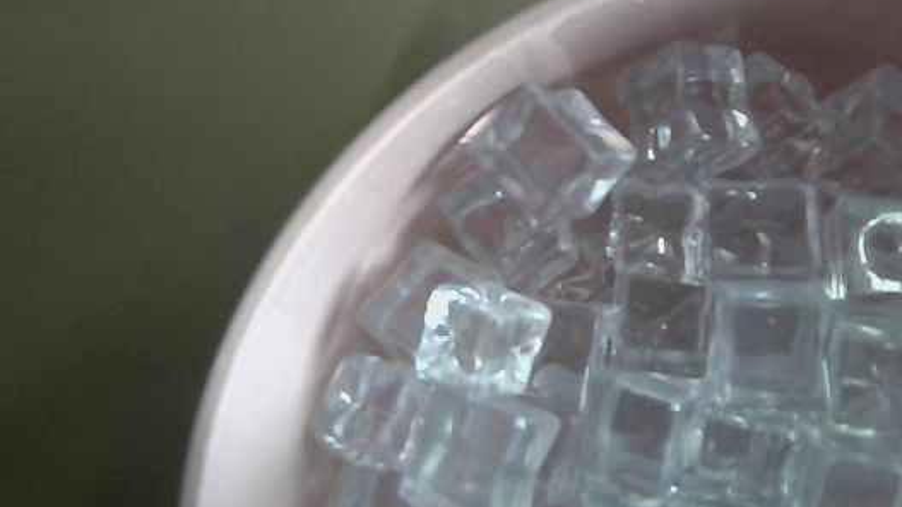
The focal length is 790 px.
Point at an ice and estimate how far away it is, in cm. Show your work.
Position in the image: (485, 331)
Edge pixels: (426, 321), (537, 353)
Size in pixels = sqrt((537 - 426)**2 + (353 - 321)**2) = 116 px
Actual size ~ 2.3 cm
Depth = focal length * actual size / size in pixels = 790 * 2.3 / 116 = 15.7 cm
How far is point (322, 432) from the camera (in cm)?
16.3
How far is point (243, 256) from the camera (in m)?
0.21
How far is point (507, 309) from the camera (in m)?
0.16
